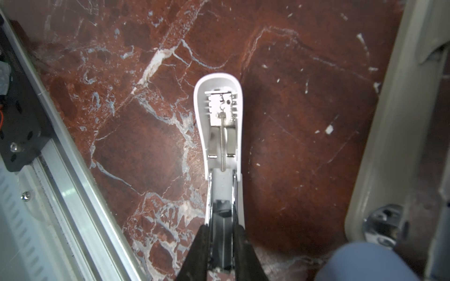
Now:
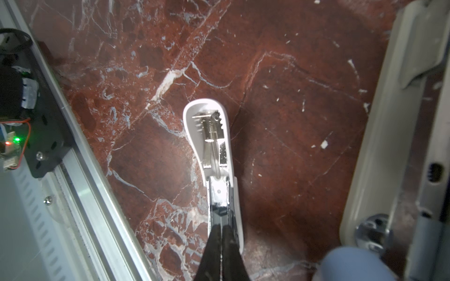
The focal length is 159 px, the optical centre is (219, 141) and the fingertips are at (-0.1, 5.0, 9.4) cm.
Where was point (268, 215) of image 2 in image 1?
[267, 208]
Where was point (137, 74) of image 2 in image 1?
[122, 55]
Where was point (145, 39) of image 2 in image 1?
[130, 15]
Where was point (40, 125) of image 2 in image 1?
[14, 113]
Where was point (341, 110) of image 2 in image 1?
[349, 91]
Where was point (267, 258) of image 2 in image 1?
[265, 254]
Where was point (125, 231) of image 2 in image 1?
[112, 228]
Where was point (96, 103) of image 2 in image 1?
[77, 88]
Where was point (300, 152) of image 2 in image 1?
[302, 138]
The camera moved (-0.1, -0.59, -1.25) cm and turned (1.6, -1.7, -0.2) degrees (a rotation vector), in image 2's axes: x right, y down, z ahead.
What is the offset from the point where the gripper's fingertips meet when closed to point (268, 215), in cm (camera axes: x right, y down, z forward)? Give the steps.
In image 1: (267, 208)
Lens distortion: small
With the camera's turn undone = (267, 208) rotated by (-1.6, 1.7, 0.2) degrees = (273, 214)
Parallax in x = 273 - 268 = 5 px, too small to triangulate
Depth ≈ 11.9 cm
Right of the camera ≈ 3.7 cm
Down from the camera ≈ 5.2 cm
Offset = (right, down, depth) - fingertips = (3.7, 5.2, 11.9) - (-0.1, 5.0, 9.4) = (3.8, 0.2, 2.5) cm
Between the fingers? no
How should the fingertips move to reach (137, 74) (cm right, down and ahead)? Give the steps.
In image 1: (122, 55)
Lens distortion: small
With the camera's turn undone = (122, 55) rotated by (-1.6, 1.7, 0.2) degrees = (130, 62)
Parallax in y = 62 - 74 = -12 px
Pixels from centre = 62 - 141 = -79 px
Depth = (focal length · move down - pixels from centre · move ahead) / parallax = (159 · (-0.59) - (-79) · (-1.25)) / (-12) = (-93.81 - 98.75) / (-12) = -192.56 / (-12) = 16.0 cm
Right of the camera ≈ -8.1 cm
Down from the camera ≈ -6.4 cm
Offset = (right, down, depth) - fingertips = (-8.1, -6.4, 16.0) - (-0.1, 5.0, 9.4) = (-8.0, -11.4, 6.6) cm
Between the fingers? no
